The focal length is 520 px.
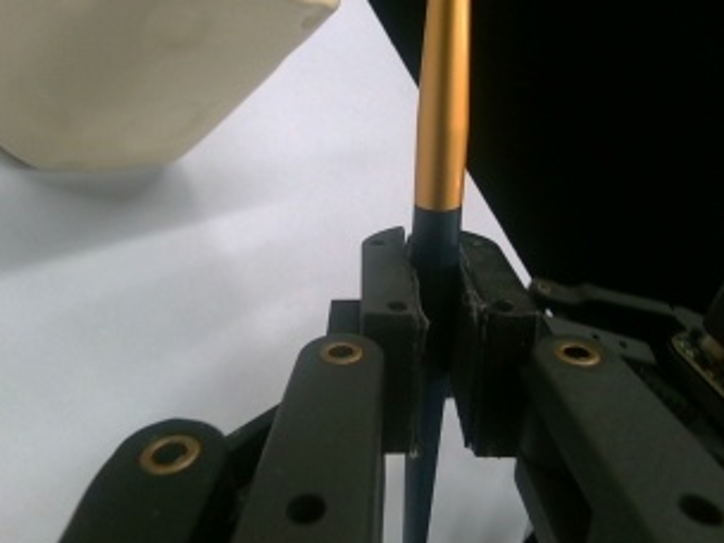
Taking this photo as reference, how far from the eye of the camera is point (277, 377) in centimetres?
23.2

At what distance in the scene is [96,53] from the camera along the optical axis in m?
0.141

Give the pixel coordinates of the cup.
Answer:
[120,65]

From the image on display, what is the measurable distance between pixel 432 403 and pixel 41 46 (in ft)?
0.473

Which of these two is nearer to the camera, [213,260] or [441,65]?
[441,65]

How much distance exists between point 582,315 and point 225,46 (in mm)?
153

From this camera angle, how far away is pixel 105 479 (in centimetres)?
5.4

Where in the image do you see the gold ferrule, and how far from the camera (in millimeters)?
[444, 101], 85 millimeters

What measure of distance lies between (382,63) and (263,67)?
30.3 cm

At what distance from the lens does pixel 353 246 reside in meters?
0.316

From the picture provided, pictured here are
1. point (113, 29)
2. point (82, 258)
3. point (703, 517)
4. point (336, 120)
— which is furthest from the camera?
point (336, 120)

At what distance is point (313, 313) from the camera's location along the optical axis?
26.7cm

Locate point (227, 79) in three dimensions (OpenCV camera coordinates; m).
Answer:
(-0.046, -0.066, 0.178)

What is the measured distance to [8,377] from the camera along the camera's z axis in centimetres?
15.6

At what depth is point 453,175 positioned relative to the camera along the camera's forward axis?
8.8cm

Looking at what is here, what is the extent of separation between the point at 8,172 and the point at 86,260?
0.128ft

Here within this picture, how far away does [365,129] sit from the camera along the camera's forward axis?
1.272 ft

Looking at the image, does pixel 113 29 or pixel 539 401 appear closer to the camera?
pixel 539 401

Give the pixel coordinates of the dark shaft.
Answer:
(429, 458)

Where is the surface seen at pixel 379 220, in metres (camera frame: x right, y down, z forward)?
(0.012, -0.035, 0.351)
